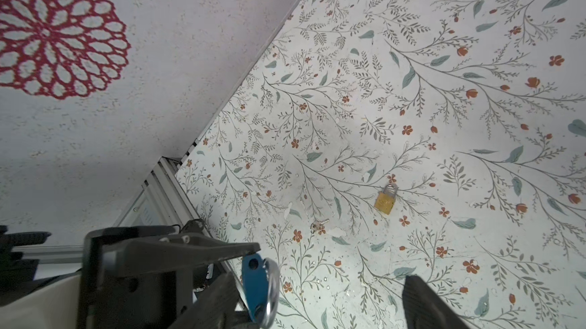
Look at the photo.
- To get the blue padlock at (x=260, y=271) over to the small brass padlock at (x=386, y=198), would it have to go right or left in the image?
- Right
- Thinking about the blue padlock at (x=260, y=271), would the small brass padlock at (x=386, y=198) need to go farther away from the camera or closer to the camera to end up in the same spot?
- Closer
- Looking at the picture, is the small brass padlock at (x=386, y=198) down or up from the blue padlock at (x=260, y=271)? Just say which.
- Up
